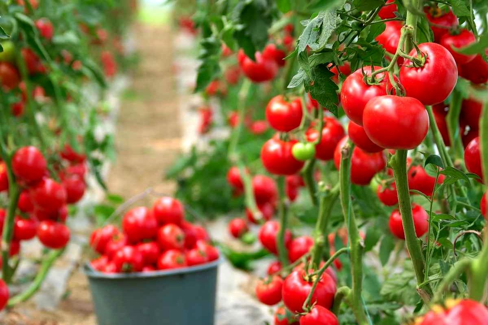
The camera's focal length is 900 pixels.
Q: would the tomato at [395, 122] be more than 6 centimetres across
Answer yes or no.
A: yes
